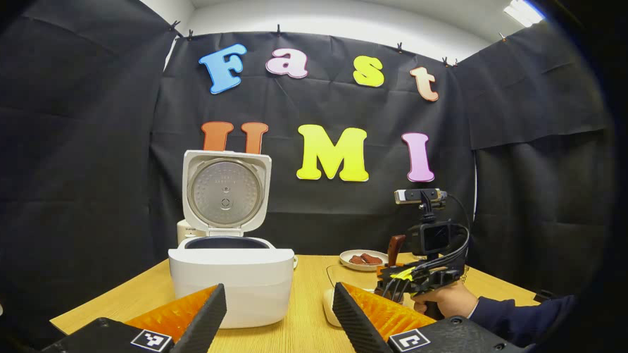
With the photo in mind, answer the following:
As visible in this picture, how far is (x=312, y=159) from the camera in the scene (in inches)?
38.50

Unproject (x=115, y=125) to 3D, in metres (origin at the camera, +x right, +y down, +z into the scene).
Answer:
(-0.757, -0.247, 0.596)

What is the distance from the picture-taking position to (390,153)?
3.300 ft

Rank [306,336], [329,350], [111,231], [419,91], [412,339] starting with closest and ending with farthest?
1. [412,339]
2. [329,350]
3. [306,336]
4. [111,231]
5. [419,91]

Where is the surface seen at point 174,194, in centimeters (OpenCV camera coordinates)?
(-59.3, 7.9, 82.4)

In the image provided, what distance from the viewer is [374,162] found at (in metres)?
1.000

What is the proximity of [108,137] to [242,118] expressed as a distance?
595mm

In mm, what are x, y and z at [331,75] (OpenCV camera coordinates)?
(101, -580, 1039)

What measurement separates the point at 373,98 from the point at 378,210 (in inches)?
24.23

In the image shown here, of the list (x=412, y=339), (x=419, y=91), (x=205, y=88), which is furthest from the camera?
(x=419, y=91)

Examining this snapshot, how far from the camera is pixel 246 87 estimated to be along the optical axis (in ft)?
3.150

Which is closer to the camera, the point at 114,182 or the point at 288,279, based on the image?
the point at 288,279

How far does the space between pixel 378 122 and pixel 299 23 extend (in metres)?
0.853

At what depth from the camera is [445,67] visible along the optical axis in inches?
41.19

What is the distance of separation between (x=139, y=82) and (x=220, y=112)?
436 mm

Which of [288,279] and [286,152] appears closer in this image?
[288,279]

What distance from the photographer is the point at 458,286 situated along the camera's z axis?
24.9 cm

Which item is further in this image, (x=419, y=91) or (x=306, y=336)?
(x=419, y=91)

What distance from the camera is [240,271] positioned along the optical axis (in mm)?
275

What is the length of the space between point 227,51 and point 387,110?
0.898 m

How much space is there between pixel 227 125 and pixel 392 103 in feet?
2.630

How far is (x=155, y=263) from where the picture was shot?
0.755 metres

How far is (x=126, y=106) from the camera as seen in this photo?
64.0 centimetres
